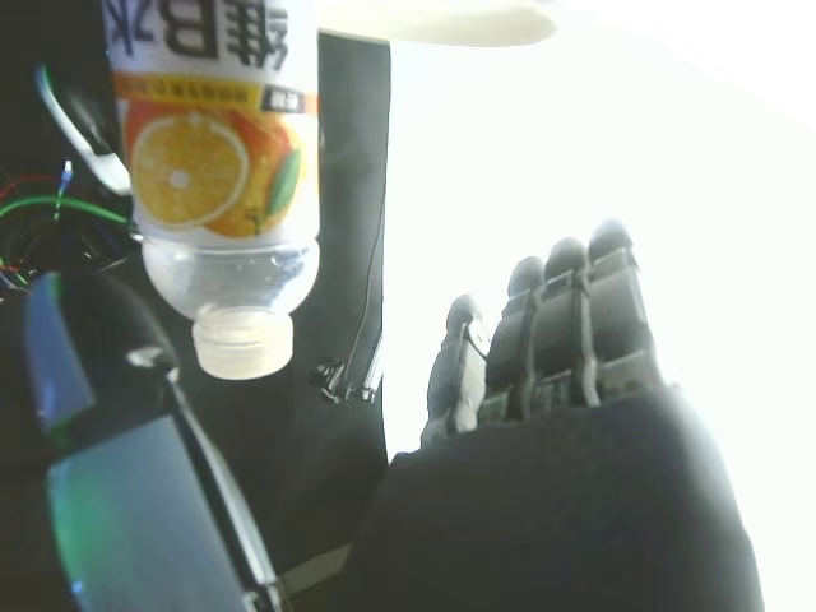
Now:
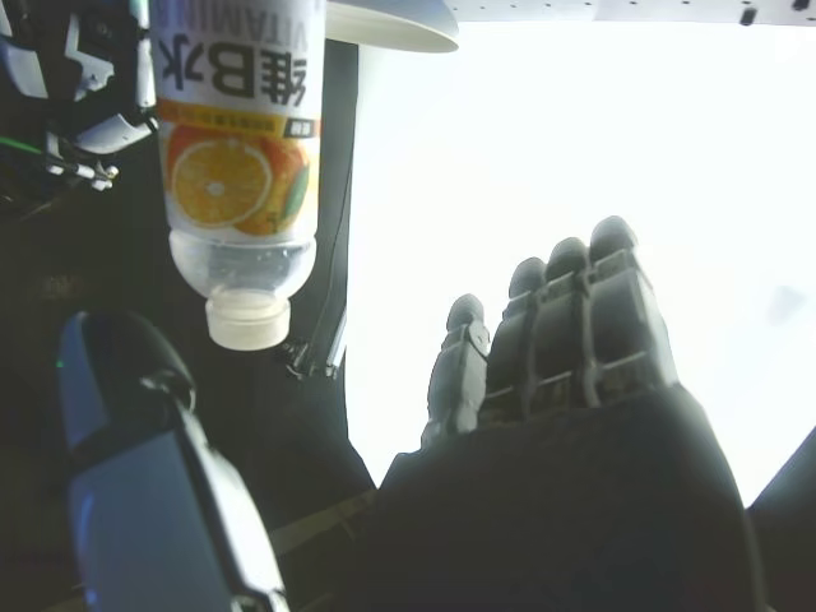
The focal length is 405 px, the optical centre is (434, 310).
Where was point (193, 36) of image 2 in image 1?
out of view
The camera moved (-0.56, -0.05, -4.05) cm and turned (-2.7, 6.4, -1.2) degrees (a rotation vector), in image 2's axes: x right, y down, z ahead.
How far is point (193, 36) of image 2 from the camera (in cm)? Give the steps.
Match in image 1: out of view, so can't triangulate
Estimated depth ≈ 12.3 cm
